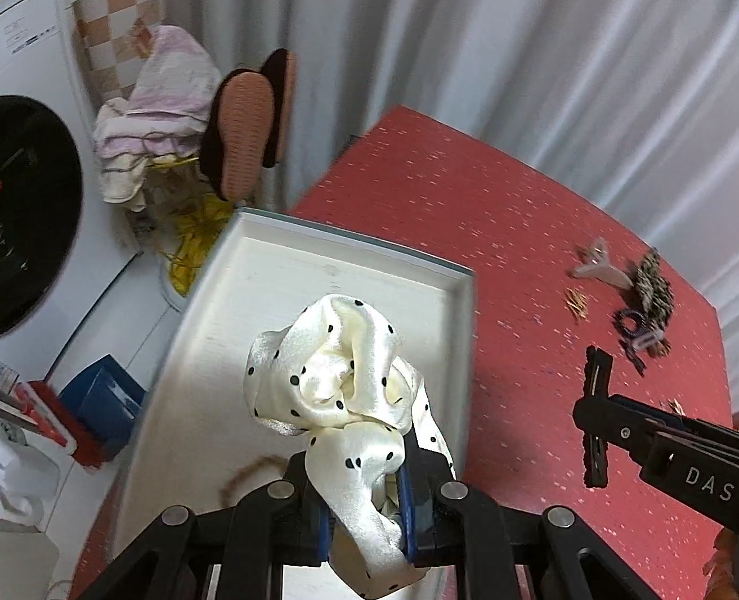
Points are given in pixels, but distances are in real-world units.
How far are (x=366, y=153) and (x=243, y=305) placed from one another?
257 mm

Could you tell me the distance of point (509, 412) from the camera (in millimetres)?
267

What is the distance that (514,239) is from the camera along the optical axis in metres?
0.383

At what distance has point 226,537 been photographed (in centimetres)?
5.8

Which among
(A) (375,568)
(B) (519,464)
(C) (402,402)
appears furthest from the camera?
(B) (519,464)

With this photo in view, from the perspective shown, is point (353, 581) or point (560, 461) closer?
point (353, 581)

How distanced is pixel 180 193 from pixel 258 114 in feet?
1.810

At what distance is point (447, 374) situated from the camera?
27.0 centimetres

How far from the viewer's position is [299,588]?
16.7 centimetres

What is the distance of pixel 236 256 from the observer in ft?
0.956

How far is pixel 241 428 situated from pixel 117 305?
858mm

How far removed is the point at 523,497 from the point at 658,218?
57.3 cm

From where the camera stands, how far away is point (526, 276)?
0.354 meters

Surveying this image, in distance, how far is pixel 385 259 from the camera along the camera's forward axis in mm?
300

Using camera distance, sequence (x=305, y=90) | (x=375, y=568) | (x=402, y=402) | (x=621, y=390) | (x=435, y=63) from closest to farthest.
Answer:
(x=375, y=568) < (x=402, y=402) < (x=621, y=390) < (x=435, y=63) < (x=305, y=90)

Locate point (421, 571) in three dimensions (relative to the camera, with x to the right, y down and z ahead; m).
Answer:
(0.013, 0.066, 0.066)

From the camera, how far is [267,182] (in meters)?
0.831

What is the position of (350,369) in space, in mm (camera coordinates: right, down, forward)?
(-5, 19, 93)

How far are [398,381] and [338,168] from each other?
339 millimetres

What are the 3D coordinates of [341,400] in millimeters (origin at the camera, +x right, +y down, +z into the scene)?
(-7, 26, 87)

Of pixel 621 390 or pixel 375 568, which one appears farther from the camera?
pixel 621 390

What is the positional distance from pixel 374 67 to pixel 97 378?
948 millimetres

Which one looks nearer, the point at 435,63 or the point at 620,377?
the point at 620,377
